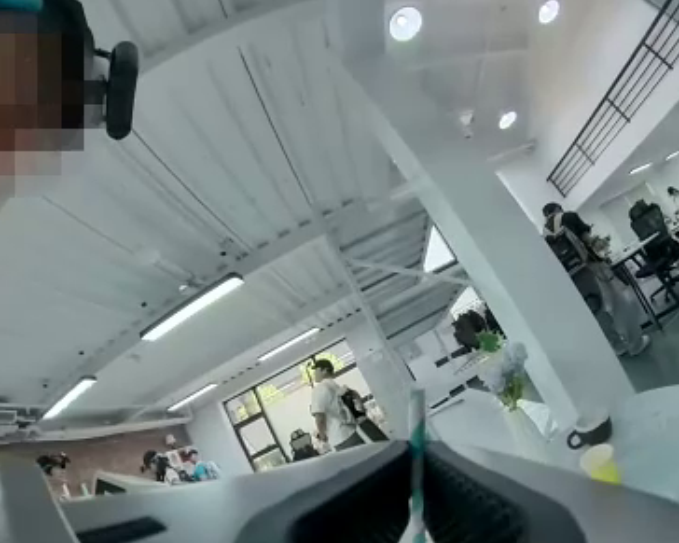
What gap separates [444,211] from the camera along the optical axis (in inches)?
39.12

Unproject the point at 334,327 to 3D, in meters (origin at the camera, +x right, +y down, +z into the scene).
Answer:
(-0.093, 0.920, 4.653)

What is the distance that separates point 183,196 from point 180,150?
0.38 meters

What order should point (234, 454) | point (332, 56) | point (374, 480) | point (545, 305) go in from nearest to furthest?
point (374, 480)
point (545, 305)
point (332, 56)
point (234, 454)

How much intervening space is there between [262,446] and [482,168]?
5.27m

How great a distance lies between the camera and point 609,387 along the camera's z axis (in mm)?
599

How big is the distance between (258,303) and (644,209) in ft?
15.64

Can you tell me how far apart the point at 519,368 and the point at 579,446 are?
0.29 meters

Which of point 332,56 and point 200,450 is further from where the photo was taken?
point 200,450

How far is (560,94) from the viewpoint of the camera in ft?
13.24

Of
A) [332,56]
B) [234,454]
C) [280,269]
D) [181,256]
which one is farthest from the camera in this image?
[234,454]

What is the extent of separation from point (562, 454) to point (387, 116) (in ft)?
4.52

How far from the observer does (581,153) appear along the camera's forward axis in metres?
4.30

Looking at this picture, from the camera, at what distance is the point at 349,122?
198.7cm

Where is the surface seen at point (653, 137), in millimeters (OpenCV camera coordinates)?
(5153, -2584, 2729)

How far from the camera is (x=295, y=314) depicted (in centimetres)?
416.3

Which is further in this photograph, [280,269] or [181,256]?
[280,269]

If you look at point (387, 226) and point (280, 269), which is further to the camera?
point (280, 269)

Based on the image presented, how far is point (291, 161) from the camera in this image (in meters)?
2.12

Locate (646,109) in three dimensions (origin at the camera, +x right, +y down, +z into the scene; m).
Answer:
(4.775, -2.954, 2.584)

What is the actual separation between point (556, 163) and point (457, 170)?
627.0 centimetres

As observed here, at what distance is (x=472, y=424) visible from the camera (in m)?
1.50

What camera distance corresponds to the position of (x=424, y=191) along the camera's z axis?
1.10 m
